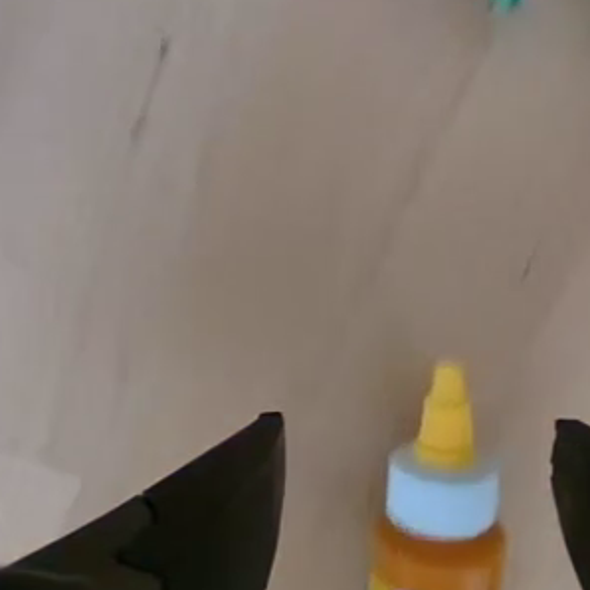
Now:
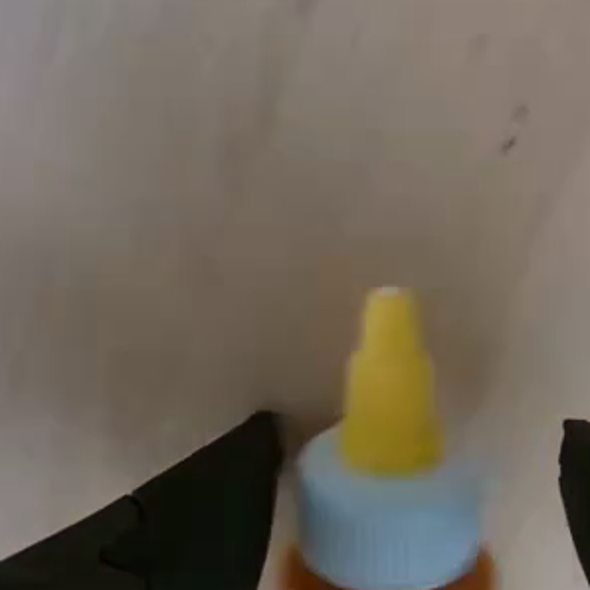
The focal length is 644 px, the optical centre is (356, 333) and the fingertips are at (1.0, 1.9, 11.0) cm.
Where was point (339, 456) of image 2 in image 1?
[412, 459]
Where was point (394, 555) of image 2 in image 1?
[442, 517]
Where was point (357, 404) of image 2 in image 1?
[426, 426]
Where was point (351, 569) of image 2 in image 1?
[416, 522]
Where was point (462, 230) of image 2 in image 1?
[493, 328]
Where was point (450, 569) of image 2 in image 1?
[477, 529]
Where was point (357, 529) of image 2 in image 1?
[422, 497]
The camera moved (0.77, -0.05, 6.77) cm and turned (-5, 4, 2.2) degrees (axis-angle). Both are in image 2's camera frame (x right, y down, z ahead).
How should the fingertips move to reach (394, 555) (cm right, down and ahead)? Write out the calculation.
Match in image 1: (442, 517)
Lens distortion: small
With the camera's turn undone = (442, 517) rotated by (5, -4, -2.2) degrees = (401, 454)
Shift in y = 454 − 555 = -101 px
Pixels from centre = 454 − 333 = 121 px
Depth = (focal length × move down − pixels from centre × move ahead) ÷ shift = (644 × (-0.05) − 121 × 6.77) ÷ (-101) = (-32.2 − 819.17) ÷ (-101) = -851.37 ÷ (-101) = 8.4 cm
Right of the camera = (x − centre x) × depth ÷ focal length = (394 − 356) × 8.4 ÷ 644 = 0.5 cm
Down from the camera = (y − centre y) × depth ÷ focal length = (555 − 333) × 8.4 ÷ 644 = 2.9 cm
From the fingertips = (right, down, depth) − fingertips = (0.5, 2.9, 8.4) − (1.0, 1.9, 11.0) = (-0.5, 1.0, -2.6) cm
Between the fingers? maybe
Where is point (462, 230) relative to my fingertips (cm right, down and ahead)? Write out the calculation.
Match in image 1: (493, 328)
Lens distortion: small
With the camera's turn undone = (493, 328) rotated by (5, -4, -2.2) degrees = (446, 268)
Shift in y = 268 − 230 = 38 px
Pixels from centre = 268 − 333 = -65 px
Depth = (focal length × move down − pixels from centre × move ahead) ÷ shift = (644 × (-0.05) − (-65) × 6.77) ÷ 38 = (-32.2 − (-440.05)) ÷ 38 = 407.85 ÷ 38 = 10.7 cm
Right of the camera = (x − centre x) × depth ÷ focal length = (462 − 356) × 10.7 ÷ 644 = 1.8 cm
Down from the camera = (y − centre y) × depth ÷ focal length = (230 − 333) × 10.7 ÷ 644 = -1.7 cm
From the fingertips = (right, down, depth) − fingertips = (1.8, -1.7, 10.7) − (1.0, 1.9, 11.0) = (0.8, -3.6, -0.3) cm
Between the fingers? no
